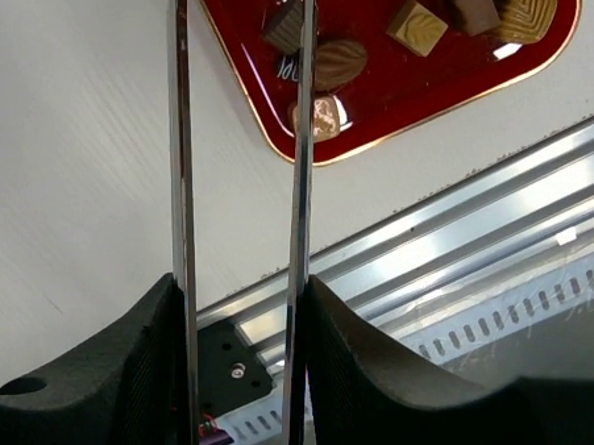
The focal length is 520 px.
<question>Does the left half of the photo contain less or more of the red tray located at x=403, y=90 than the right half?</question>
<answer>Less.</answer>
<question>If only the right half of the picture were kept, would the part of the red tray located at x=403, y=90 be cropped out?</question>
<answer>No.</answer>
